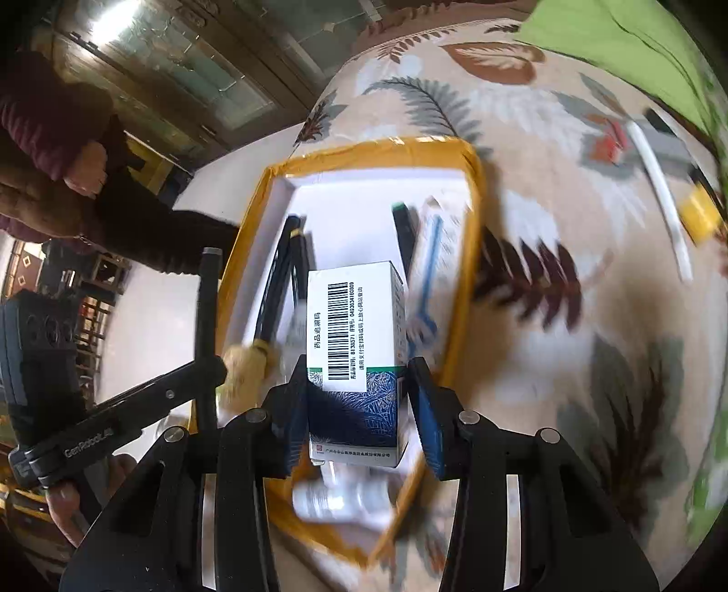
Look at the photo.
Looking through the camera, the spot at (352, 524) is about 16.2 cm away.
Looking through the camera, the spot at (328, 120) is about 33.7 cm away.
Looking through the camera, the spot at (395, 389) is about 9.1 cm away.
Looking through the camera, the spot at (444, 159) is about 19.9 cm away.
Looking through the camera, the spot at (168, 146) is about 162.1 cm away.
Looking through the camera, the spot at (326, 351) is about 10.0 cm away.
